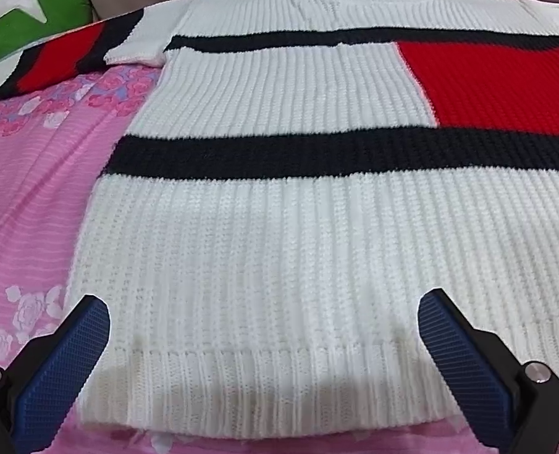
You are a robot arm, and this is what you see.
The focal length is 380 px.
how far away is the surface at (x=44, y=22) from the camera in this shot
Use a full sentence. The camera sees the surface at (x=44, y=22) at a depth of 48.0 cm.
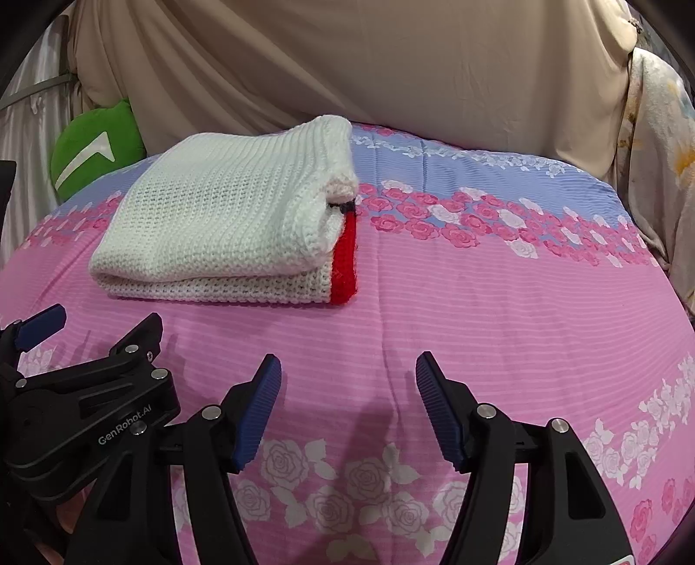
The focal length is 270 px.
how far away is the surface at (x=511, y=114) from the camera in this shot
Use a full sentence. The camera sees the surface at (x=511, y=114) at a depth of 36.6 cm.
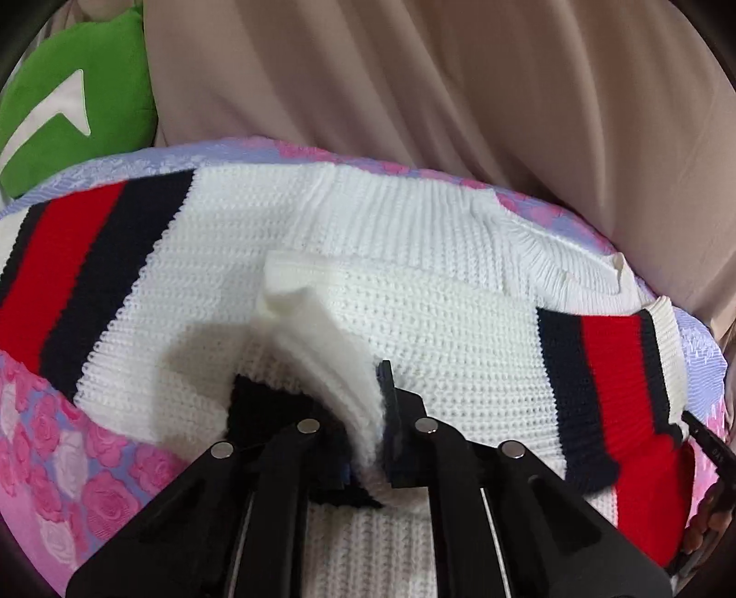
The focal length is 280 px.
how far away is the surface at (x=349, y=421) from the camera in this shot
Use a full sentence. The camera sees the surface at (x=349, y=421) at a depth of 9.0 cm.
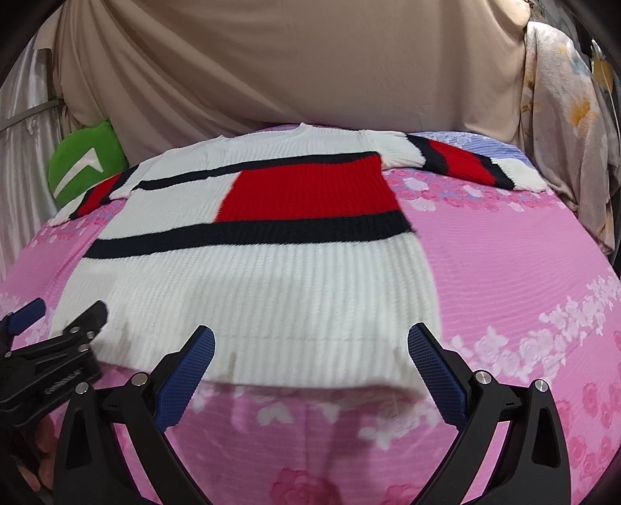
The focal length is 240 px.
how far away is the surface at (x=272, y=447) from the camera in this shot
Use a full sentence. The camera sees the surface at (x=272, y=447) at a depth of 10.8 cm.
